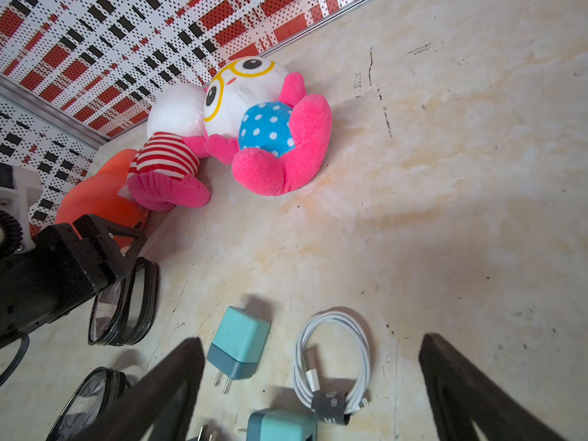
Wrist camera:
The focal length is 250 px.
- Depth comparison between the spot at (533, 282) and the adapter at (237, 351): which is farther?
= adapter at (237, 351)
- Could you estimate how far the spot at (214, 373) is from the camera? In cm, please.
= 25.2
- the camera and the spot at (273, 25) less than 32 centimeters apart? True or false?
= False
